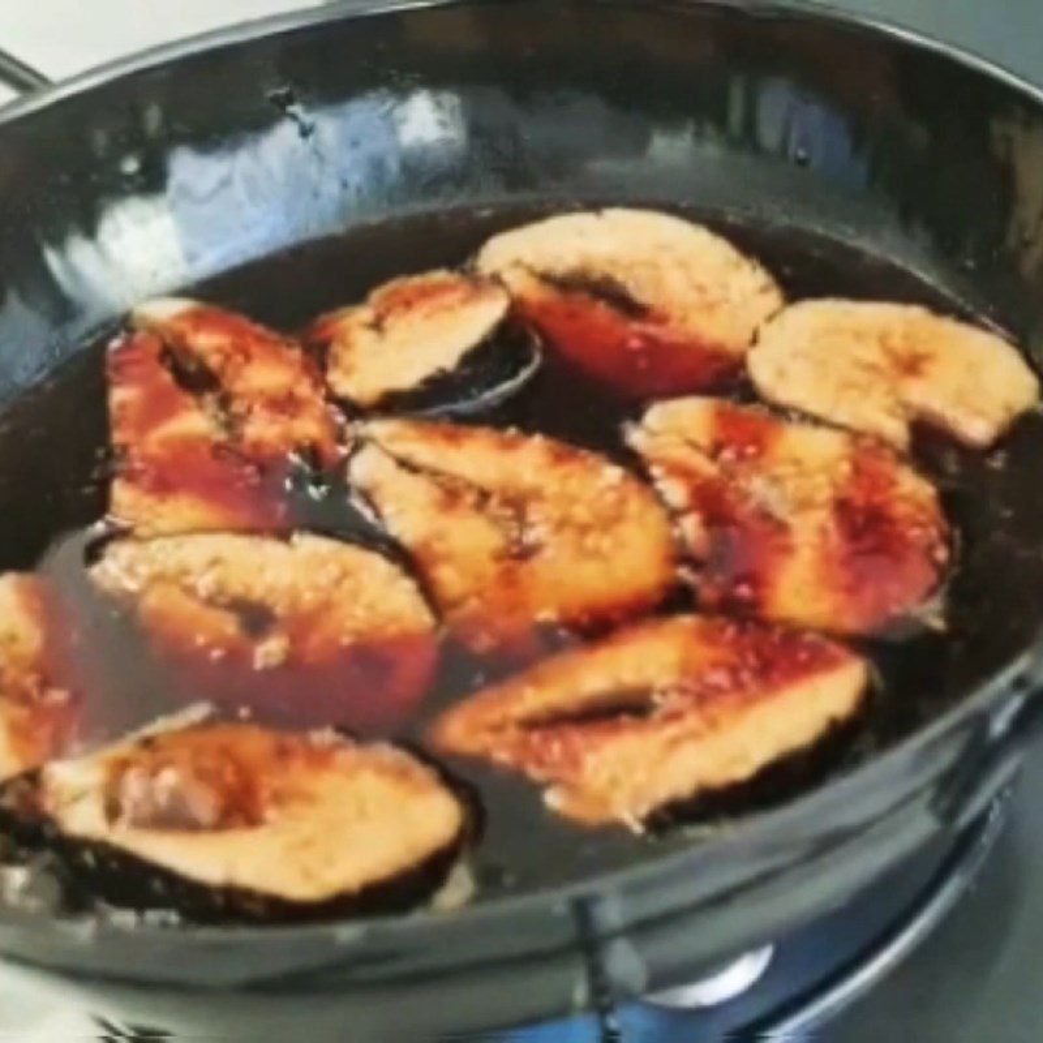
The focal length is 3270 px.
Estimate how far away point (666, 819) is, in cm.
73.7
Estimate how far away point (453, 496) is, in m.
0.836
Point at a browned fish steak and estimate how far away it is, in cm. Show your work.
Pixel: (657, 713)
Edges: (442, 749), (865, 678)
Apparent size = sqrt((865 - 442)**2 + (749 - 678)**2) = 429 px
Actual size ~ 10.0 cm
Depth = focal length * actual size / apparent size = 3270 * 10.0 / 429 = 76.2 cm
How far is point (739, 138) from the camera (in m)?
0.946
